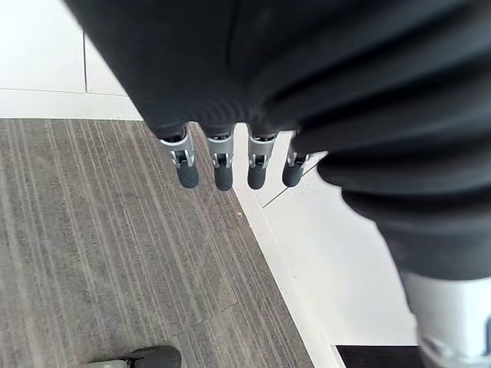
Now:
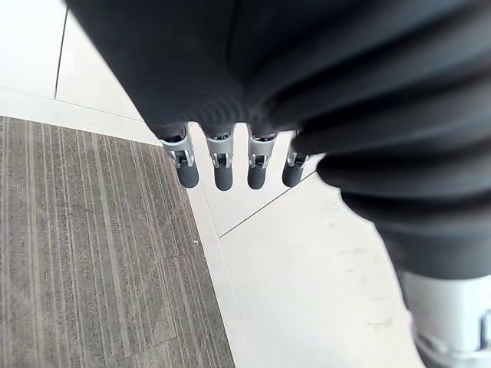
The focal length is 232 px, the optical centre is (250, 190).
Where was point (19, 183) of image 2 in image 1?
[75, 181]
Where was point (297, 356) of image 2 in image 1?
[356, 312]
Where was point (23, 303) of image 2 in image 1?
[105, 287]
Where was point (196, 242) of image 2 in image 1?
[240, 214]
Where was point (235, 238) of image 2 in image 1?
[279, 207]
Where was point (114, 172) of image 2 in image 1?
[154, 157]
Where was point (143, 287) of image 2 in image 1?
[200, 261]
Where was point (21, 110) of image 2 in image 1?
[58, 110]
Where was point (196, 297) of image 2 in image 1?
[249, 265]
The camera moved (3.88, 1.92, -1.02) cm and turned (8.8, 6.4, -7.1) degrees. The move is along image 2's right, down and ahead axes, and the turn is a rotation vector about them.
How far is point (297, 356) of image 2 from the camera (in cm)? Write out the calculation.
In image 1: (356, 312)
Lens distortion: small
Corrected for the turn = (356, 312) rotated by (-8.8, -6.4, 7.1) degrees = (316, 367)
Disparity in x = 316 - 297 = 19 px
Pixels from centre = 316 - 250 = 66 px
Depth = (focal length * move right - pixels from centre * move ahead) / disparity = (232 * 3.88 - 66 * (-1.02)) / 19 = (900.16 - (-67.32)) / 19 = 967.48 / 19 = 50.9 cm
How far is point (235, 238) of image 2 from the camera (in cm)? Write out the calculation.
In image 1: (279, 207)
Lens distortion: small
Corrected for the turn = (279, 207) rotated by (-8.8, -6.4, 7.1) degrees = (249, 245)
Disparity in x = 249 - 235 = 14 px
Pixels from centre = 249 - 250 = -1 px
Depth = (focal length * move right - pixels from centre * move ahead) / disparity = (232 * 3.88 - (-1) * (-1.02)) / 14 = (900.16 - 1.02) / 14 = 899.14 / 14 = 64.2 cm
